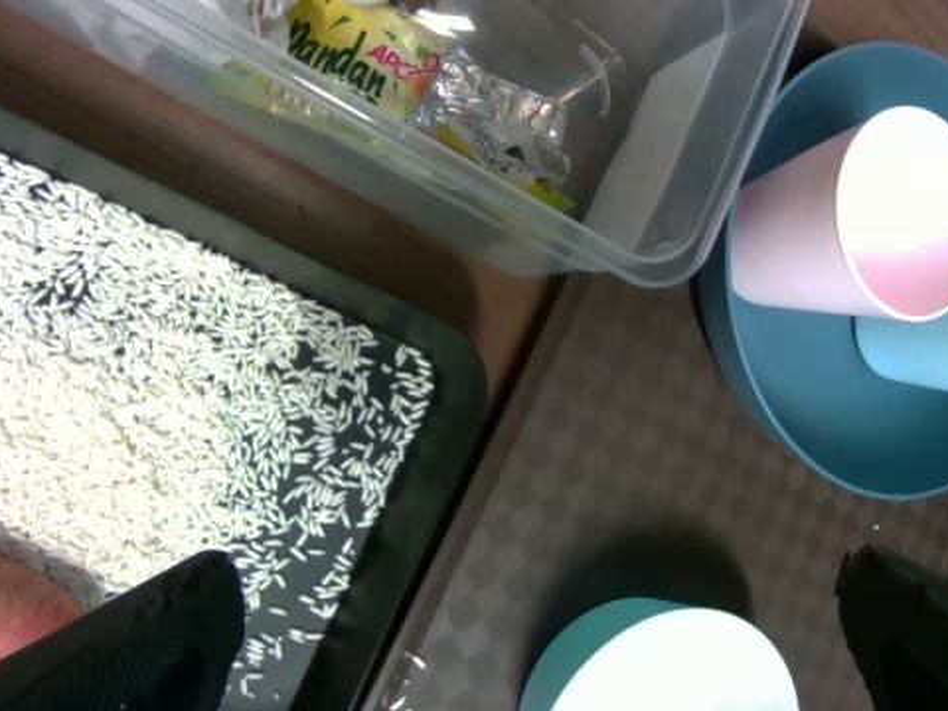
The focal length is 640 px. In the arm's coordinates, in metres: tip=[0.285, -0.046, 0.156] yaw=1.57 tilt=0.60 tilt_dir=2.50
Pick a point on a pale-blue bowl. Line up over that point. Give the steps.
Pale-blue bowl: pixel (893, 437)
Going straight down, the gripper lands at: (370, 448)
Gap right in the image: about 0.251 m
Gap up in the image: about -0.001 m
Image right, in the arm's axes = (cos(yaw), sin(yaw)) = (cos(1.57), sin(1.57)) = (0.001, 1.000)
Image up, in the arm's axes = (-sin(yaw), cos(yaw)) = (-1.000, 0.001)
Move = gap right * image right + gap up * image up = 0.251 * (0.001, 1.000) + (-0.001) * (-1.000, 0.001) = (0.001, 0.251) m
Goal = tip + move = (0.285, -0.046) + (0.001, 0.251) = (0.286, 0.205) m
Distance to move = sqrt(0.001^2 + 0.251^2) = 0.251 m
Already lined up (within 0.02 m)? 0.251 >= 0.02, so no
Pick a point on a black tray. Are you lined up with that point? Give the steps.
Black tray: pixel (397, 552)
Going straight down, the gripper lands at: (370, 448)
Gap right in the image: about 0.010 m
Gap up in the image: about -0.041 m
Image right, in the arm's axes = (cos(yaw), sin(yaw)) = (cos(1.57), sin(1.57)) = (0.001, 1.000)
Image up, in the arm's axes = (-sin(yaw), cos(yaw)) = (-1.000, 0.001)
Move = gap right * image right + gap up * image up = 0.010 * (0.001, 1.000) + (-0.041) * (-1.000, 0.001) = (0.041, 0.010) m
Goal = tip + move = (0.285, -0.046) + (0.041, 0.010) = (0.326, -0.036) m
Distance to move = sqrt(0.041^2 + 0.010^2) = 0.042 m
Lined up (within 0.02 m)? 0.042 >= 0.02, so no
